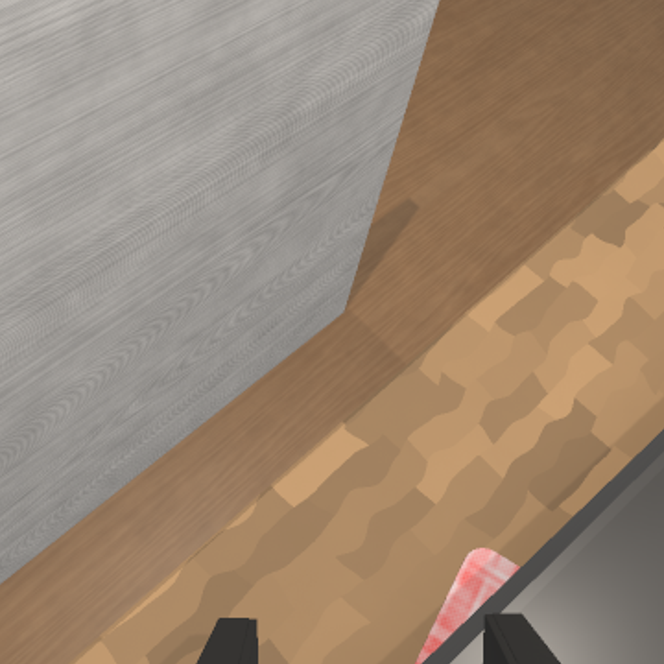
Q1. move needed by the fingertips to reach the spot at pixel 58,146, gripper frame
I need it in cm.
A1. 20.0 cm left / 18.1 cm up / 36.0 cm forward

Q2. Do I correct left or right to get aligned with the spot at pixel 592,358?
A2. right

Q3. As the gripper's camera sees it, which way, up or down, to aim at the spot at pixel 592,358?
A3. up

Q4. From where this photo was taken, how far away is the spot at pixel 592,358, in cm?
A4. ~36.1 cm

